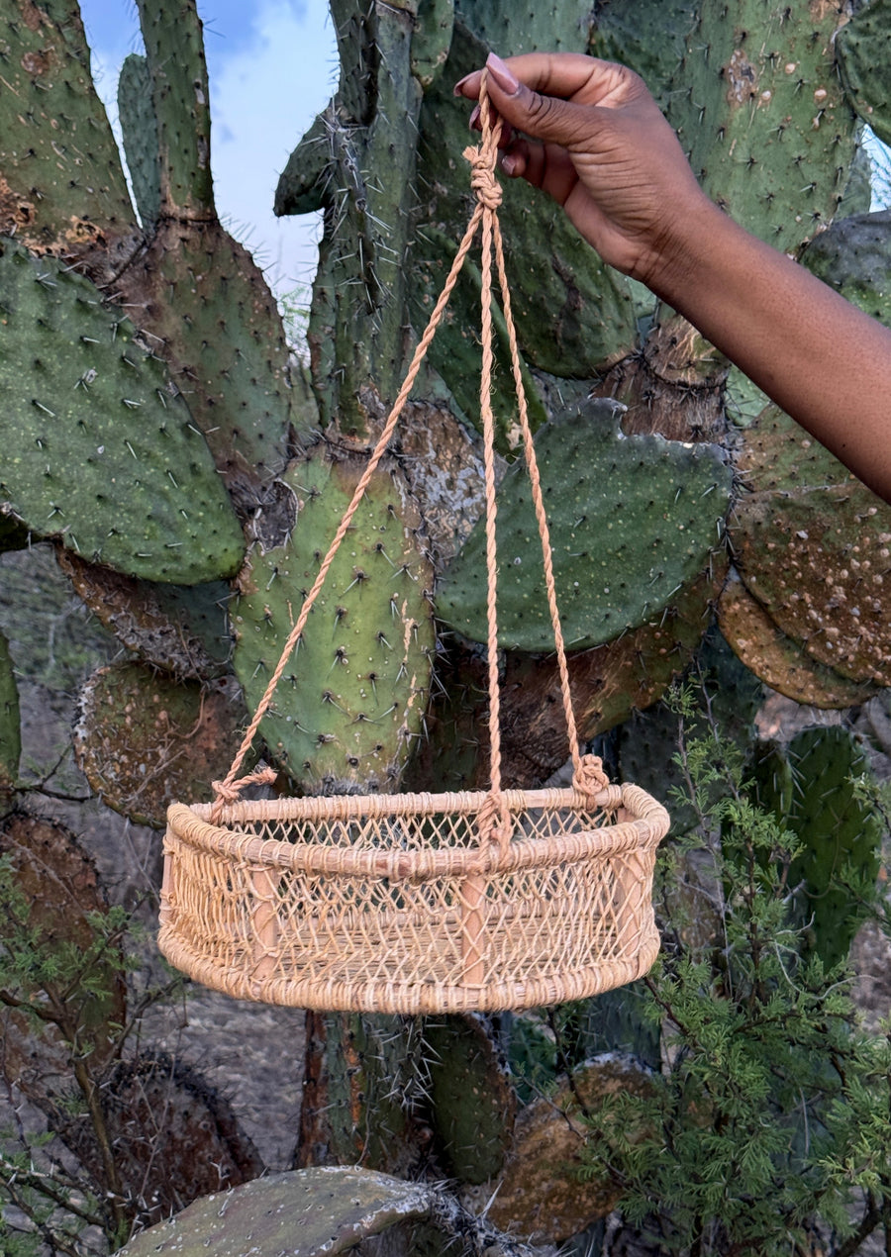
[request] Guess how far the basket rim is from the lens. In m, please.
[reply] The range from the camera to the basket rim is 1.00 metres.
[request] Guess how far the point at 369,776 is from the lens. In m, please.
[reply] The range from the camera to the point at 369,776 is 1.38 metres.
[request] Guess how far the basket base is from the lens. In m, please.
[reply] The range from the camera to the basket base is 0.99 metres.
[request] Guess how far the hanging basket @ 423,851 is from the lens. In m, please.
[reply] The range from the camera to the hanging basket @ 423,851 is 1.00 metres.
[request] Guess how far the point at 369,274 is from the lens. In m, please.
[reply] The range from the camera to the point at 369,274 is 1.43 metres.
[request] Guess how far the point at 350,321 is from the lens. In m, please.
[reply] The range from the camera to the point at 350,321 is 1.43 metres.
